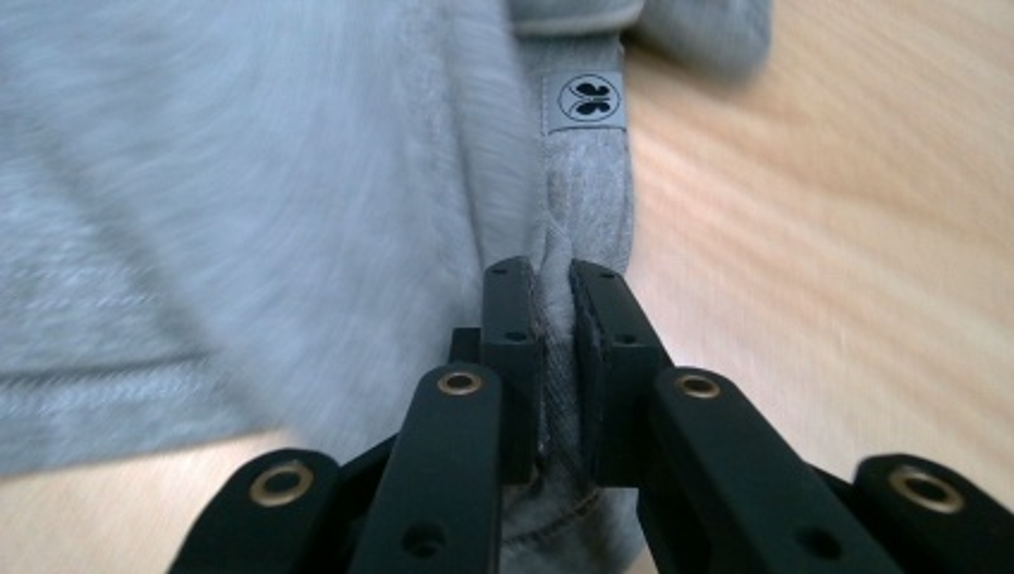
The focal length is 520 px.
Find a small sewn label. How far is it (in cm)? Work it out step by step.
Location: (582, 94)
Endpoints: (543, 103), (622, 98)
Apparent size = √((622 − 543)² + (103 − 98)²) = 79 px
Physical size ≈ 2.0 cm
Distance = focal length × physical size ÷ apparent size = 520 × 2.0 ÷ 79 = 13.2 cm
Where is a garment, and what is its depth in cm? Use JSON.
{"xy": [281, 161], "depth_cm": 11.8}
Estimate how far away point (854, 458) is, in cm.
10.9
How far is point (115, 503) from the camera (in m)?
0.10
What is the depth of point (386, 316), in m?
0.10
